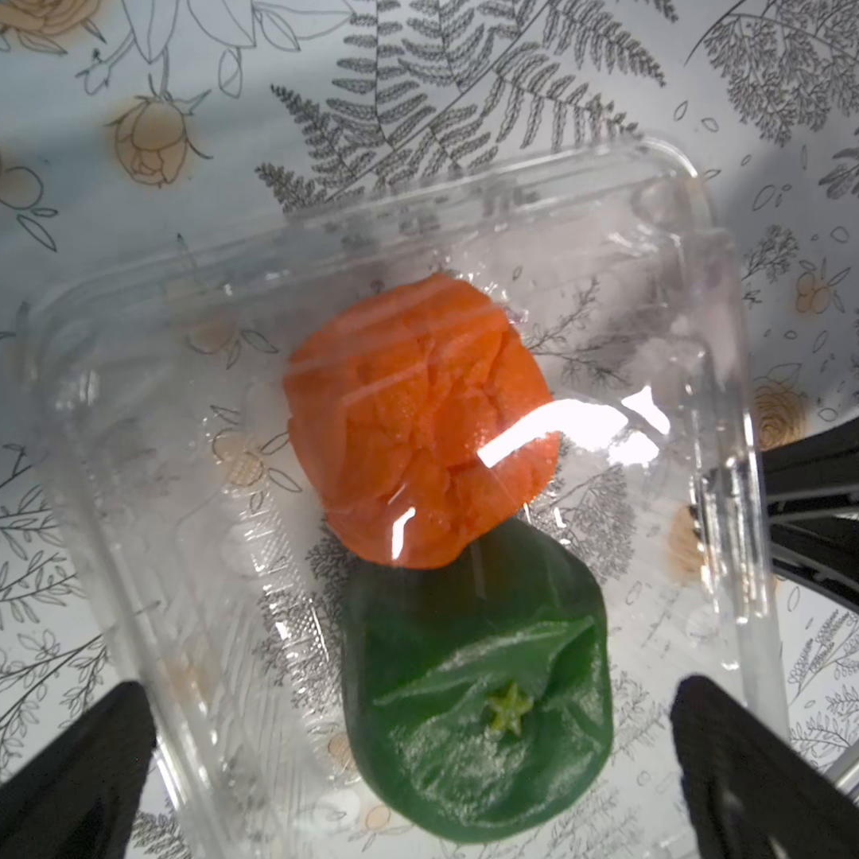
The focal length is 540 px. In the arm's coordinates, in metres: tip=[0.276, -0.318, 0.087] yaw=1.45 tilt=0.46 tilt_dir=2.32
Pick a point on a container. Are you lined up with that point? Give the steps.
Container: at (156, 349)
Spot straight below the gripper: (337, 550)
Gap right in the image ≈ -0.046 m
Gap up in the image ≈ 0.056 m
Image right, in the arm's axes = (cos(yaw), sin(yaw)) = (cos(1.45), sin(1.45)) = (0.121, 0.993)
Image up, in the arm's axes = (-sin(yaw), cos(yaw)) = (-0.993, 0.121)
Move = gap right × image right + gap up × image up = -0.046 × (0.121, 0.993) + 0.056 × (-0.993, 0.121) = (-0.061, -0.039) m
Target = tip + move = (0.276, -0.318) + (-0.061, -0.039) = (0.215, -0.357) m
Distance to move = √((-0.061)² + (-0.039)²) = 0.072 m
Lined up (within 0.02 m)? 0.072 ≥ 0.02, so no
